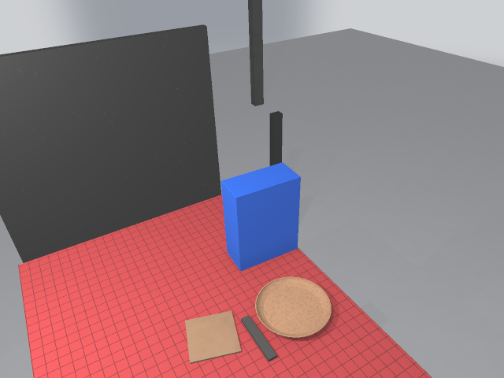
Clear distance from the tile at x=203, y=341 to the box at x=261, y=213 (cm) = 10.2
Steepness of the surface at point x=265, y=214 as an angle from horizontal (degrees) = 90
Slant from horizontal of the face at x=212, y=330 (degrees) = 0
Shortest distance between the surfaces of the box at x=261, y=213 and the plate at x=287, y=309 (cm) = 6.5
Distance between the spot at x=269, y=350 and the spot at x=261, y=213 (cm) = 24.3
